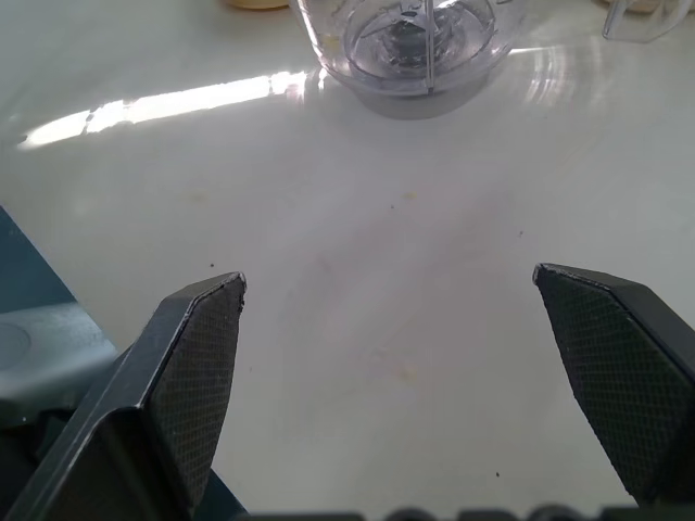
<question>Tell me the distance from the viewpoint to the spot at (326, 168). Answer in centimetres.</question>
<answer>20.8 cm.</answer>
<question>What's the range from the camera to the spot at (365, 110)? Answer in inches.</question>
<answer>Close to 8.7 in.</answer>
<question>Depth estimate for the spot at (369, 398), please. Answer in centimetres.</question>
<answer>15.0 cm.</answer>
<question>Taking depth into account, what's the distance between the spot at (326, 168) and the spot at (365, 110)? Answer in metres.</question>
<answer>Close to 0.040 m.</answer>
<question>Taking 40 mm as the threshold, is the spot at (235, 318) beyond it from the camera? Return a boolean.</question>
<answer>True</answer>
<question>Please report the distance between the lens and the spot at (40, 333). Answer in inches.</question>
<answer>13.7 in or so.</answer>
